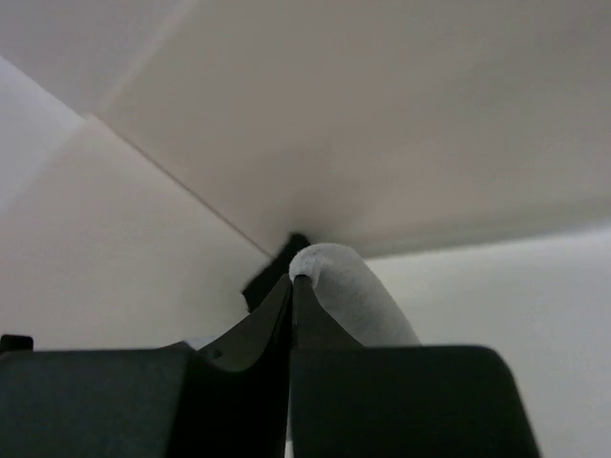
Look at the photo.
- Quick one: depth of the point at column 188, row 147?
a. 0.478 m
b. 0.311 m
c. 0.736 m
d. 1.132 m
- c
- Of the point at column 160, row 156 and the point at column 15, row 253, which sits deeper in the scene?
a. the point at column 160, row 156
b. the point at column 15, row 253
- a
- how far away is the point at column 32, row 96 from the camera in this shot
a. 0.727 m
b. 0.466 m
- a
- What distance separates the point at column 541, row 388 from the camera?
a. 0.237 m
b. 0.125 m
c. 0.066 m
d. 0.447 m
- d
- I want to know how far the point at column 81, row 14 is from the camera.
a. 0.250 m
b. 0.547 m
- b
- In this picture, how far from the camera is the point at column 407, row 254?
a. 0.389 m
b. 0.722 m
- b
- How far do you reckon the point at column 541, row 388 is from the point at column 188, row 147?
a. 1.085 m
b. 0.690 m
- b
